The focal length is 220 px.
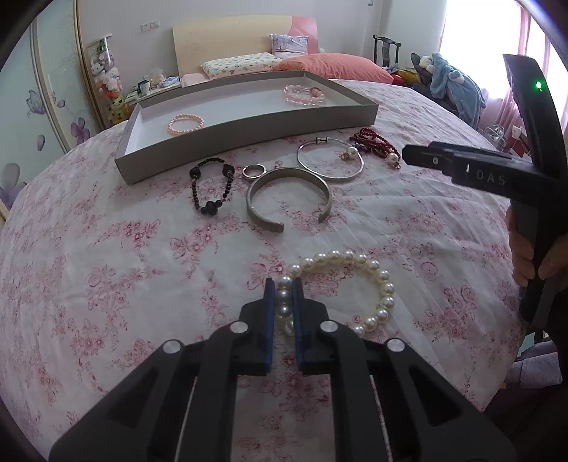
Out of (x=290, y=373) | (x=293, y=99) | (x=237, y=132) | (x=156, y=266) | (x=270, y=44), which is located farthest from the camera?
(x=270, y=44)

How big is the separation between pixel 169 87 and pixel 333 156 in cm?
186.3

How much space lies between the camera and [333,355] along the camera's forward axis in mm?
64

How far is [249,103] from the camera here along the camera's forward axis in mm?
297

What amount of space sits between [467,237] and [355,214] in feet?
0.41

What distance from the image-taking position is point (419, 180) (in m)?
0.20

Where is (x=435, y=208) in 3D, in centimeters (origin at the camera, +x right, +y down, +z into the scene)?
(15.1, -2.4, 17.8)

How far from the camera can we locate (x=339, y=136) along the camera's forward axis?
242 mm

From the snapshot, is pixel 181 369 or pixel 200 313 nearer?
pixel 181 369

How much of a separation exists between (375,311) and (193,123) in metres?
0.30

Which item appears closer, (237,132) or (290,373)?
(290,373)

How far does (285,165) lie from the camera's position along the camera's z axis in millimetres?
201

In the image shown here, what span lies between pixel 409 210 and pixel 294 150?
12.9 cm

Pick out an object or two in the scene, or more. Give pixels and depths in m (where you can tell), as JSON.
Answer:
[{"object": "grey tray", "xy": [249, 130], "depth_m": 0.203}, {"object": "small pink bracelet", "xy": [185, 124]}, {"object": "wide silver cuff", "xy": [289, 197], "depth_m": 0.176}, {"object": "black bead bracelet", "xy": [211, 188]}, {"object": "thin silver bangle", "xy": [330, 160]}, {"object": "white pearl bracelet", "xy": [376, 270]}]

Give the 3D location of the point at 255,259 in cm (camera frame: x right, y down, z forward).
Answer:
(-1.8, 1.8, 14.2)

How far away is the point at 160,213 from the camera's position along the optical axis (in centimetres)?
16.3

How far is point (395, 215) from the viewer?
0.554ft

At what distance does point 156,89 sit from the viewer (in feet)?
4.33
